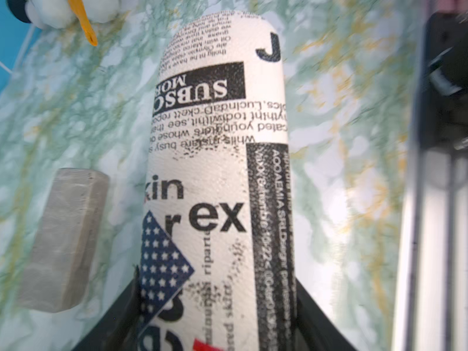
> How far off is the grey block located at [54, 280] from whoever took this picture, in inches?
Roughly 9.3 inches from the viewpoint.
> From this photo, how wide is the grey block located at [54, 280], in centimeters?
The grey block located at [54, 280]: about 7.7 centimeters.
